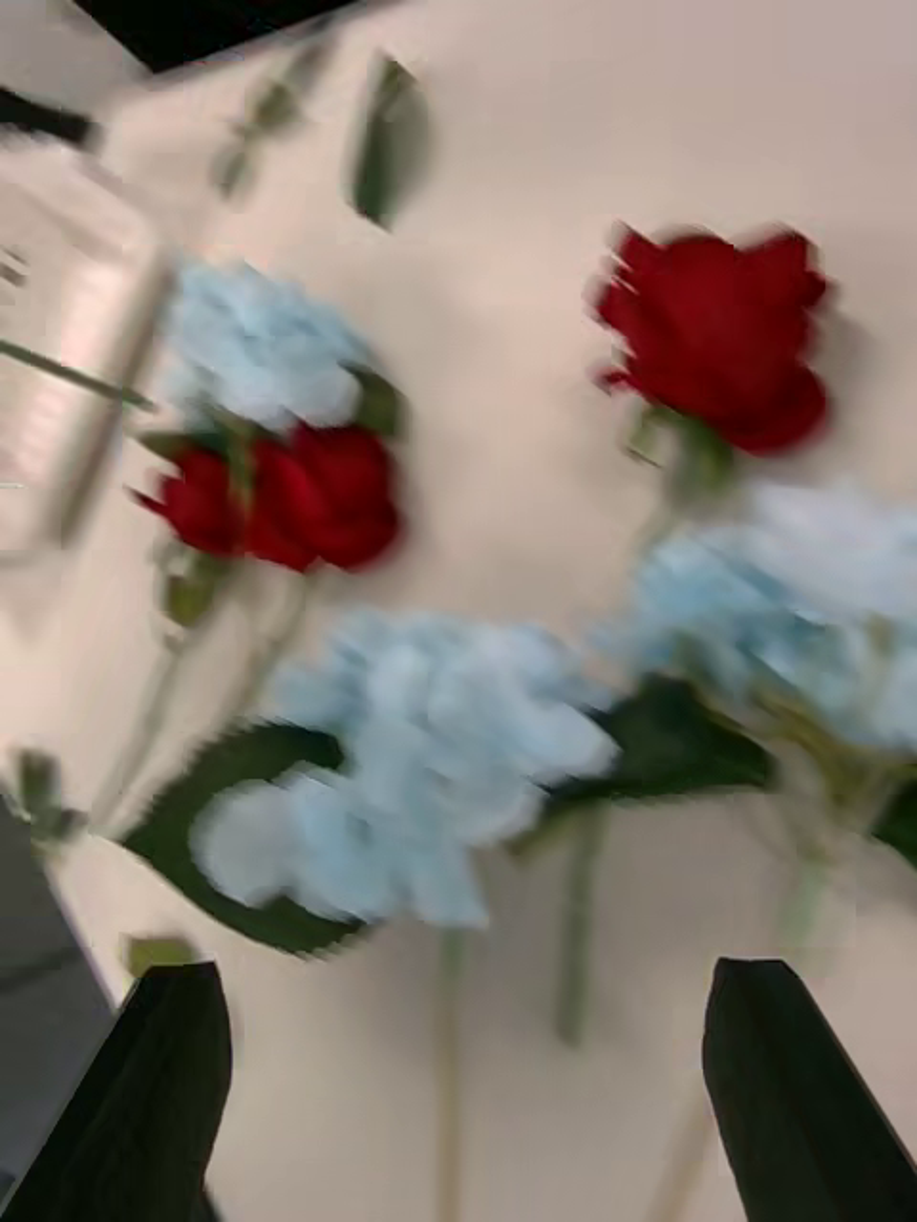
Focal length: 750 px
the depth move for the flower stem seen at x=453, y=944 to reach the leaf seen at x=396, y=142, relative to the camera, is farther
Distance to the camera of the green stem seen at x=581, y=884, compared with the leaf: closer.
Left/right direction to push the handed blue flower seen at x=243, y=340 to the leaf: right.
Sliding the leaf over to the handed blue flower would move it in the image in this vertical direction: down.
the on-screen vertical direction for getting the handed blue flower to the flower stem seen at x=453, y=944 is down
